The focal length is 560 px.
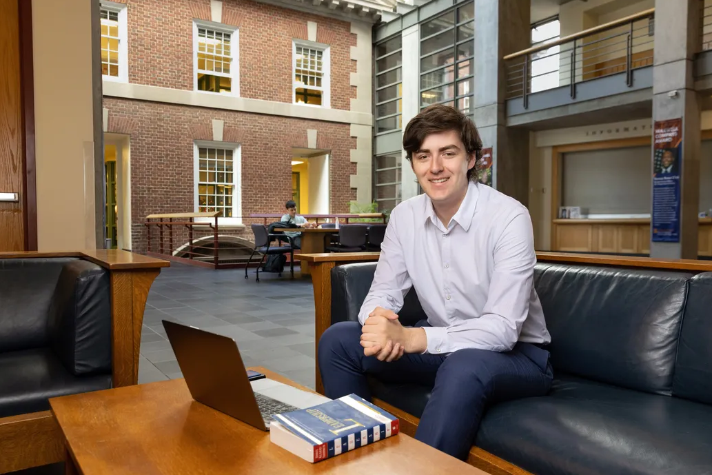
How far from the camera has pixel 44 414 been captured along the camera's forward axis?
172cm

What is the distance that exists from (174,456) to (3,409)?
0.97m

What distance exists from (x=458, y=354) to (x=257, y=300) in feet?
15.3

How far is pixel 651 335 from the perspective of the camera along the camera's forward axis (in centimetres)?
169

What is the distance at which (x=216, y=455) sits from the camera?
3.46ft

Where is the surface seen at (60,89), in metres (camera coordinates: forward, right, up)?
(3.54, -1.88, 0.94)

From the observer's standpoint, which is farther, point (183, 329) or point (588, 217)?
point (588, 217)

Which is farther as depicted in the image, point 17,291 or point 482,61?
point 482,61

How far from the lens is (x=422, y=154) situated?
1.83m

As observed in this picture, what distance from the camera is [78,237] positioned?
3.64 m

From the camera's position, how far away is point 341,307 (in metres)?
2.29

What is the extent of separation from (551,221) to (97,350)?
11.7 meters

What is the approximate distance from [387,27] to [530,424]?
14094 millimetres

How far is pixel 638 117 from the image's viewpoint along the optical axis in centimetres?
1021

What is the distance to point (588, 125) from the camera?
37.5 feet

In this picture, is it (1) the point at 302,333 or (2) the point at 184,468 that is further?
(1) the point at 302,333

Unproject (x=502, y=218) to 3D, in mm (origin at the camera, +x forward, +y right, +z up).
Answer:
(1738, 456, 60)

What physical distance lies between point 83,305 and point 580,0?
12674 mm

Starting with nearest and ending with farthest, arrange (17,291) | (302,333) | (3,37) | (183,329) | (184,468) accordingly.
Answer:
(184,468)
(183,329)
(17,291)
(3,37)
(302,333)

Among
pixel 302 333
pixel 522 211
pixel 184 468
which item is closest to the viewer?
pixel 184 468

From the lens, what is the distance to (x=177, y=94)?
1172 centimetres

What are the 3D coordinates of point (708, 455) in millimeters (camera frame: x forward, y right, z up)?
(1193, 760, -469)

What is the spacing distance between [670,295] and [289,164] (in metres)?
11.9
